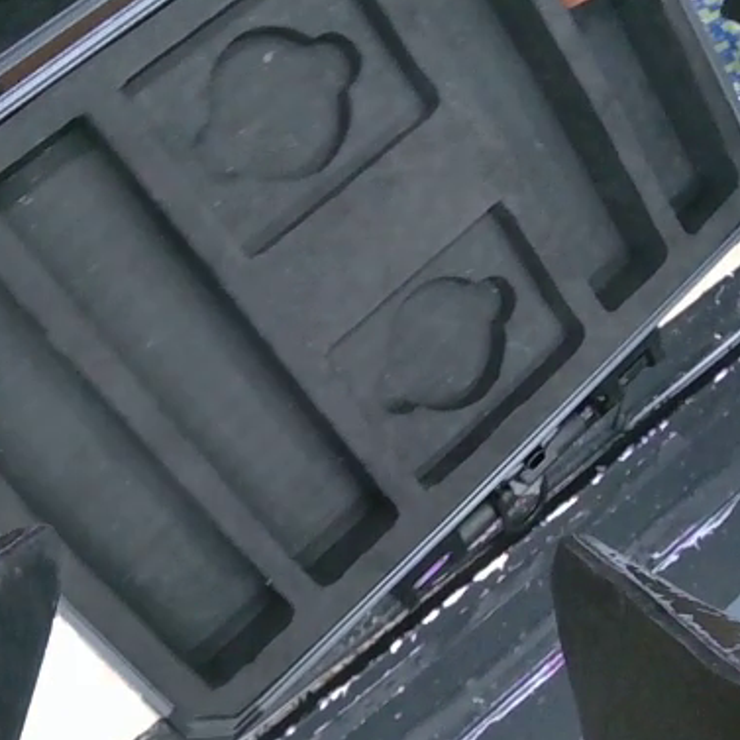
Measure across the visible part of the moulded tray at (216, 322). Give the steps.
Actual size ≈ 20.3 cm
Opposite edges: (114, 41), (523, 448)
Size in the image = √((523 − 114)² + (448 − 41)²) = 577 px
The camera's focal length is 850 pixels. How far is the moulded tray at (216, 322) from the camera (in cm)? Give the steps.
Depth = focal length × actual size / size in the image = 850 × 20.3 / 577 = 29.9 cm
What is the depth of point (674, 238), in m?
0.35
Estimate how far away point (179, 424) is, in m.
0.29
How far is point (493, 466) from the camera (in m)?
0.33
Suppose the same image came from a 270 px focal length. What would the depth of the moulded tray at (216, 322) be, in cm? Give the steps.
Depth = focal length × actual size / size in the image = 270 × 20.3 / 577 = 9.5 cm
